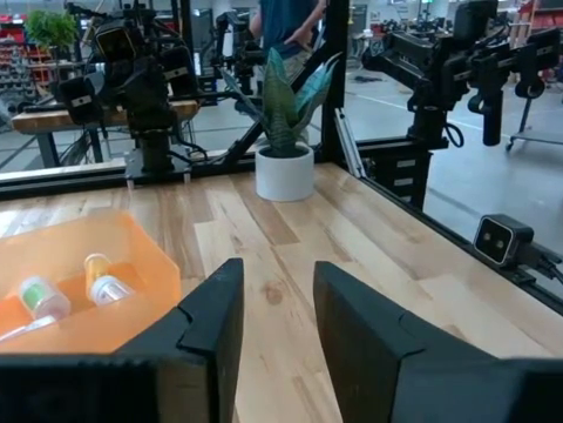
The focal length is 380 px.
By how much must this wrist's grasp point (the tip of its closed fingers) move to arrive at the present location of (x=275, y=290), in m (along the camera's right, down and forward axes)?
(-0.009, 0.067, 0.310)

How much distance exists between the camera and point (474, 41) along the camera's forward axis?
73.4 cm

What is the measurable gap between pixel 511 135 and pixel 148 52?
3.847 metres

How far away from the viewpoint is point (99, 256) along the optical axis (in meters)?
0.423

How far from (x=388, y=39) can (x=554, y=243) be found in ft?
5.927

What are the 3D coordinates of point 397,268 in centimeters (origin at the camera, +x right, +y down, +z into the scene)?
(13.4, 6.7, 45.7)

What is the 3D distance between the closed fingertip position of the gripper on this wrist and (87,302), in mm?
363

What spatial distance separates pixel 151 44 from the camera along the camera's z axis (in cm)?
55.8

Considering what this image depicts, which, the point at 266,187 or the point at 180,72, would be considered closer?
the point at 180,72

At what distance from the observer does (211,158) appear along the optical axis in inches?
31.07

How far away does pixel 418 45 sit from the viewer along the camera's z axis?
31.77 inches

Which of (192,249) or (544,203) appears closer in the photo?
(192,249)

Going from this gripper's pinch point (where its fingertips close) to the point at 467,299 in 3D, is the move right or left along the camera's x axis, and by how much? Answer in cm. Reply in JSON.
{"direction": "right", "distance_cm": 19.0}

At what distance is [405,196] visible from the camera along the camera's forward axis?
90.6 cm

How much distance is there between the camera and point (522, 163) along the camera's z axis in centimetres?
321.7

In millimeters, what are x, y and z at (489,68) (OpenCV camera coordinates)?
(347, -239, 664)

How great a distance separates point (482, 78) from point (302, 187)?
36.6 centimetres

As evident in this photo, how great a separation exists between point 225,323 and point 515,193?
3.056 metres

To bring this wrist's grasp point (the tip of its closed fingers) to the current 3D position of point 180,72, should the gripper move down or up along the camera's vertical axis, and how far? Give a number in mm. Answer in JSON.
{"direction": "up", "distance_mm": 218}

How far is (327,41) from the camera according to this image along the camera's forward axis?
0.702 meters

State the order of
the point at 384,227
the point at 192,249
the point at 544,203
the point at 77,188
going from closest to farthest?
the point at 192,249
the point at 384,227
the point at 77,188
the point at 544,203

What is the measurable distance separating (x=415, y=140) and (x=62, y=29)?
1.792 metres

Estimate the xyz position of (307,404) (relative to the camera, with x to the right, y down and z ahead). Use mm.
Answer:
(20, 149, 293)

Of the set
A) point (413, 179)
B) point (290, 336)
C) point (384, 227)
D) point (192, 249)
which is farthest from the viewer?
point (413, 179)

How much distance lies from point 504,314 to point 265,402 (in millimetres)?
252

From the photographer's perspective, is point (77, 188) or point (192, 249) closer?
point (192, 249)

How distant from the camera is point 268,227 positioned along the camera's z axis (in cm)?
55.4
